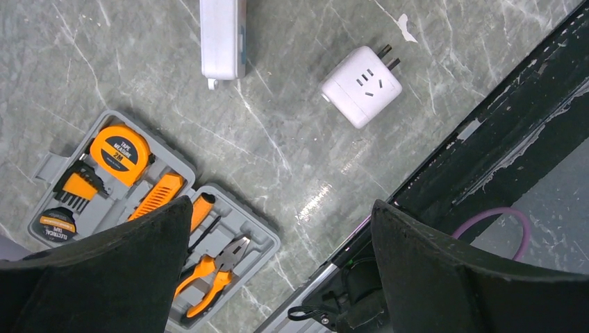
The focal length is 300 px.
the spot at pixel (465, 134) depth - 34.8 cm
foreground pick, the spot at pixel (146, 240) vs the spot at pixel (415, 47) - the spot at pixel (146, 240)
est. distance the spot at pixel (231, 152) to the spot at pixel (465, 134) - 27.5 cm
depth to the spot at pixel (302, 48) - 32.0 cm
range to the spot at pixel (393, 38) - 31.8 cm
line length the spot at pixel (302, 48) to the spot at pixel (146, 240) - 27.3 cm
